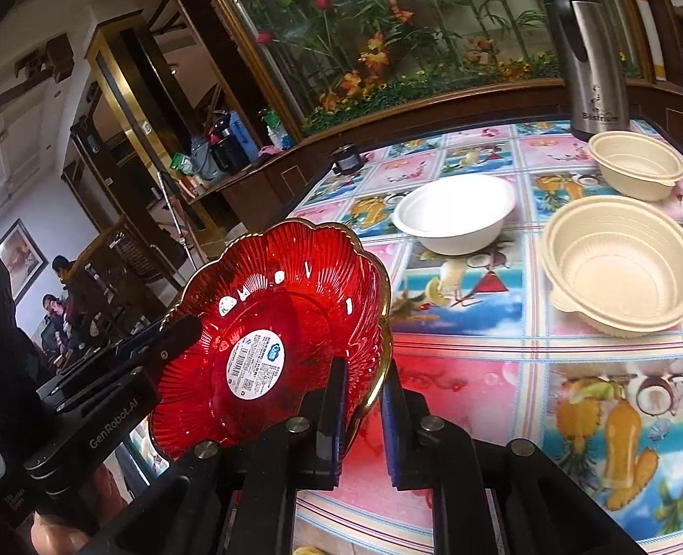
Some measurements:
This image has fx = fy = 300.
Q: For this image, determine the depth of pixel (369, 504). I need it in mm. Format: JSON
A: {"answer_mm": 152}
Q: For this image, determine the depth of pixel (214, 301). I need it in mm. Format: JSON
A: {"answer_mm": 195}
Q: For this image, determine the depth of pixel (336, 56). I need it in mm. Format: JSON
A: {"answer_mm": 1152}
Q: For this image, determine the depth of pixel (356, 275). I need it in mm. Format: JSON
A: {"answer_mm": 148}
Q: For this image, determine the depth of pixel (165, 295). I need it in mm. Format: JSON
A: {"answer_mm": 2945}
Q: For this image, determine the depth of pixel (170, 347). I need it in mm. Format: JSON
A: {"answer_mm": 151}
